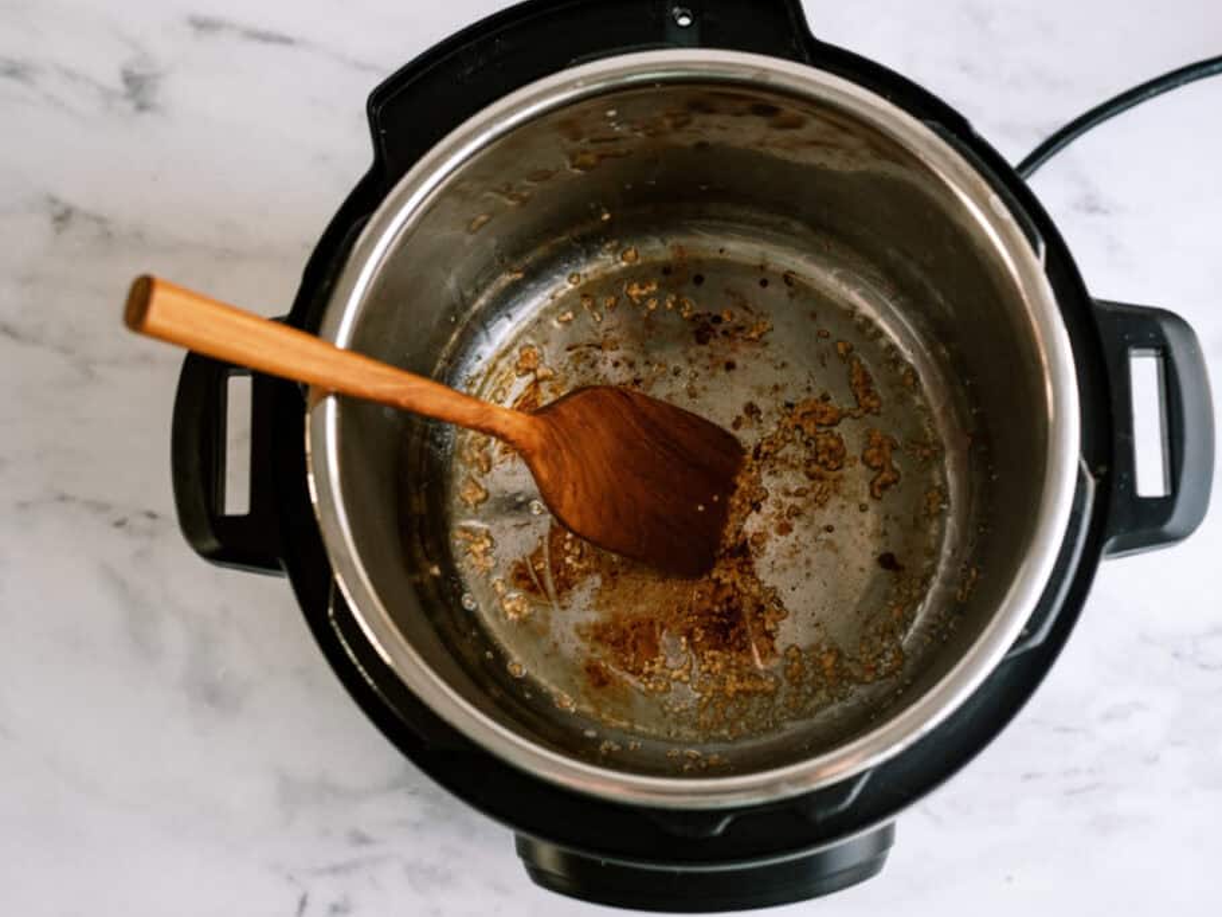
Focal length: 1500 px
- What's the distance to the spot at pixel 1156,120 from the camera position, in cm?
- Approximately 57.8 centimetres.
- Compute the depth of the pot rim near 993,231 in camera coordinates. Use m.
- I'd say 0.457 metres.
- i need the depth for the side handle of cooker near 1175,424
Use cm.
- The camera is 47.9 centimetres from the side handle of cooker near 1175,424.
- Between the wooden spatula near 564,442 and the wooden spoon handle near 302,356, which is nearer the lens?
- The wooden spoon handle is the nearer one.
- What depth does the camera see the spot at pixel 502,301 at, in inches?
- Approximately 21.8 inches.
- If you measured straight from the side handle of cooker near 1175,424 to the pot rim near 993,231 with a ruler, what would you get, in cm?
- That's roughly 8.8 centimetres.
